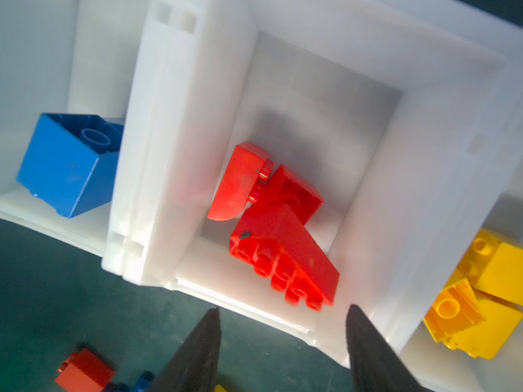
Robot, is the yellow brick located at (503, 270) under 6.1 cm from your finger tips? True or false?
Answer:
false
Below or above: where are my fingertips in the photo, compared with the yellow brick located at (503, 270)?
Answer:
below
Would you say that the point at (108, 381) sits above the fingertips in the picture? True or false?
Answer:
false
